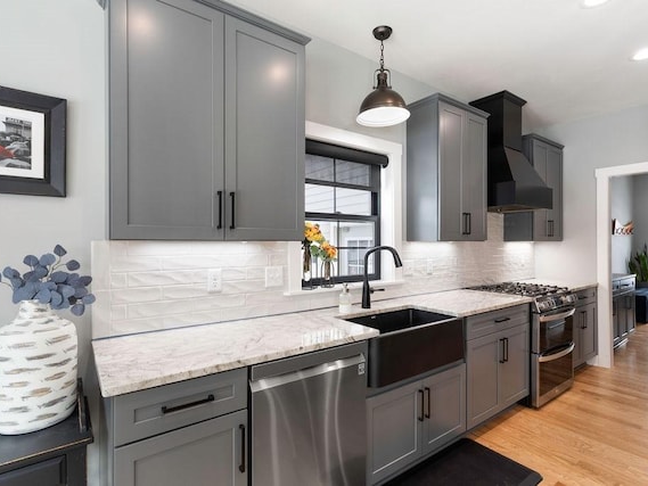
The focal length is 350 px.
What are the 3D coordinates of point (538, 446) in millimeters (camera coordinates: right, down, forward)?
(1514, 1441, 2433)

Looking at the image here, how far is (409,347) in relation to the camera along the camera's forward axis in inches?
79.1

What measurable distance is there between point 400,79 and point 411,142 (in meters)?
0.58

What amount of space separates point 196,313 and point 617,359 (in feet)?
16.4

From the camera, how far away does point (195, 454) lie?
132 centimetres

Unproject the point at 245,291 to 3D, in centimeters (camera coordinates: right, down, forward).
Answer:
(-49, 30, 217)

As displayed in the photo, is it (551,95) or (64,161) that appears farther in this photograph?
(551,95)

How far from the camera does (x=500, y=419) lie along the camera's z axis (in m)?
2.83

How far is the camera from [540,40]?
8.29 feet

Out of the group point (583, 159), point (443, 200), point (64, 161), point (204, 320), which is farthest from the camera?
point (583, 159)

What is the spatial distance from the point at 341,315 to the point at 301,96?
4.51 ft

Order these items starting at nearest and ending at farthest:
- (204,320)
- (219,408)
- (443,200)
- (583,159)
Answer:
(219,408) → (204,320) → (443,200) → (583,159)

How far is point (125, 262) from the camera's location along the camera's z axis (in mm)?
1798

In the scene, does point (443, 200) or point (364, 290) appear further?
point (443, 200)

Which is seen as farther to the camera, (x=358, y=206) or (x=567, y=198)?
(x=567, y=198)

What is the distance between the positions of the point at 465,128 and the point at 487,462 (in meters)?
2.58

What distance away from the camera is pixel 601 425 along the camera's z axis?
2696 millimetres

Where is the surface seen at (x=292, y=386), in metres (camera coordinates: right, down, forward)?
(-0.14, 0.64, 1.55)

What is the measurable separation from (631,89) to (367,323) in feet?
11.5

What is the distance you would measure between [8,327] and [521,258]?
4789 millimetres

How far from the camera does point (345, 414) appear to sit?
5.65 ft

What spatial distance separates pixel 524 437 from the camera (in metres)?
2.55

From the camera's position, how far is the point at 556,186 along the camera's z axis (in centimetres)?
425
